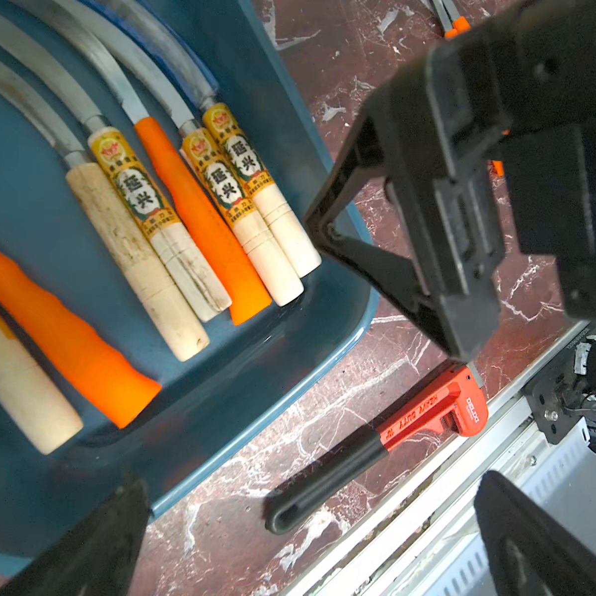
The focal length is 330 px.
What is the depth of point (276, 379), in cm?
21.2
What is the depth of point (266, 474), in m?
0.259
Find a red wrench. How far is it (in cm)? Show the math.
Position in the image: (448, 406)
Edges: (271, 531), (480, 389)
Size in pixels = √((480 − 271)² + (531 − 389)²) = 253 px
Physical size ≈ 21.4 cm
Depth = focal length × physical size / size in pixels = 330 × 21.4 / 253 = 27.9 cm
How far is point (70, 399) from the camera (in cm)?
21.3
